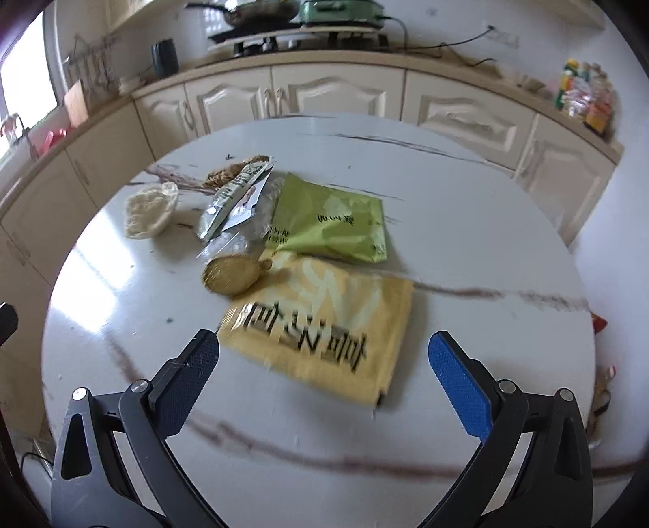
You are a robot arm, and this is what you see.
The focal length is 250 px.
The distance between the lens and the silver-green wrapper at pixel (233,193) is 17.5 centimeters.
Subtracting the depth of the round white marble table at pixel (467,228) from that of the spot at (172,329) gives -4.6 centimeters.
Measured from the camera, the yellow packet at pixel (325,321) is 13.0 centimeters away.
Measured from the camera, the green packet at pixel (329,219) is 16.8 centimeters away.
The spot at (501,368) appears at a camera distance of 11.1 centimeters.
